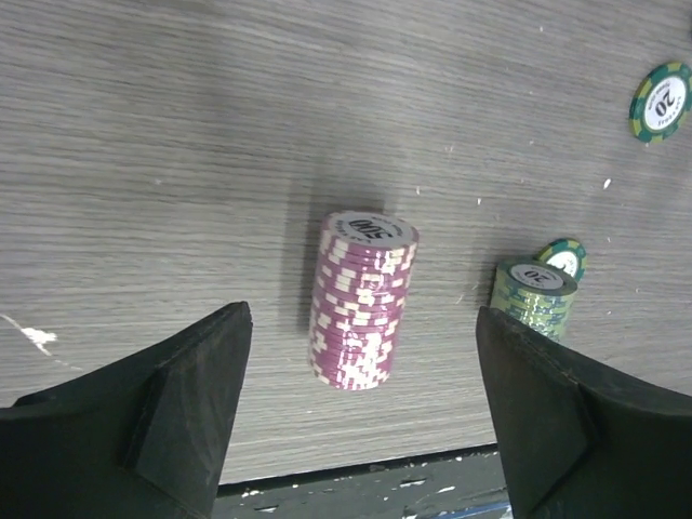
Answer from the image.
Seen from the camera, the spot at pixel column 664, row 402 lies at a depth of 7cm.
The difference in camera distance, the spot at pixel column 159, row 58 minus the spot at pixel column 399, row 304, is -3cm.
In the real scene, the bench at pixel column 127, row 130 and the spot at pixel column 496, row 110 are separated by 15cm, point to point.
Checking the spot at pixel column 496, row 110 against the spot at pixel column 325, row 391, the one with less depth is the spot at pixel column 496, row 110.
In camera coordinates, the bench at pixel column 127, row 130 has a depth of 16cm.
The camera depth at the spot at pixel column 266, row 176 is 19cm.
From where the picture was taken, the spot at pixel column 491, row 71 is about 20cm away.
